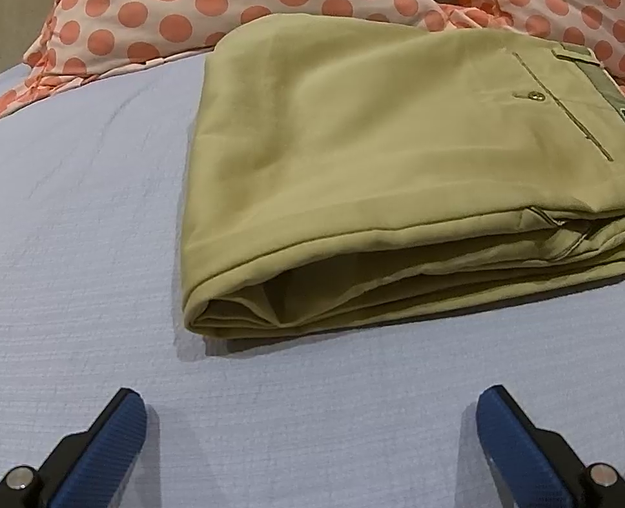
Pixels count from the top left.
Could you estimate how far the khaki pants at 399,166 is from the camera?
A) 7.0 cm B) 14.0 cm
B

Range to the pale lilac bedsheet at 6,276?
A) 14.3 cm B) 53.6 cm C) 27.7 cm
A

the depth at the spot at pixel 161,224?
A) 8.8 cm B) 4.8 cm C) 29.9 cm D) 16.2 cm
D

Which has more distance from the camera: the spot at pixel 412,345 or the spot at pixel 333,91?
A) the spot at pixel 333,91 B) the spot at pixel 412,345
A

depth of the spot at pixel 223,366
A) 11.9 cm B) 16.9 cm
A

